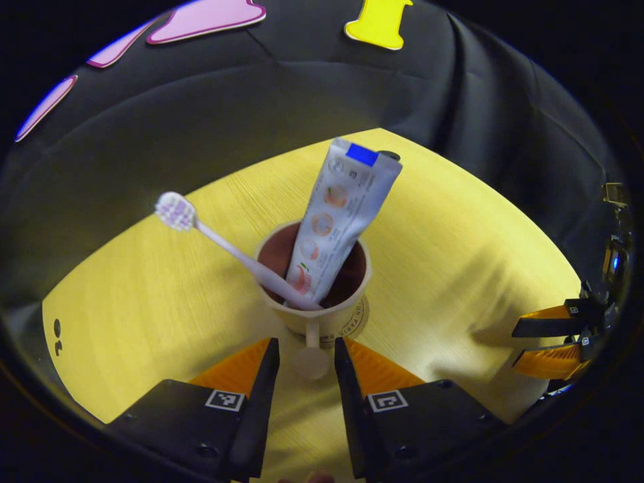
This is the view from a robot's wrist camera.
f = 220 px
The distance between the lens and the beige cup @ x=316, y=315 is 12 centimeters.
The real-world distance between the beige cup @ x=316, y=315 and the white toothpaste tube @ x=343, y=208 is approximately 7 centimeters.
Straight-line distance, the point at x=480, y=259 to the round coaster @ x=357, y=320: 19 centimeters.
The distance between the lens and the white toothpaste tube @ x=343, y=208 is 12 centimeters.
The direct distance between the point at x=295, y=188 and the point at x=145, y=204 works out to 25 centimeters.
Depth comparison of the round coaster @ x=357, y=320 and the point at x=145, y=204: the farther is the point at x=145, y=204.
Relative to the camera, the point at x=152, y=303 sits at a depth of 19 centimeters.
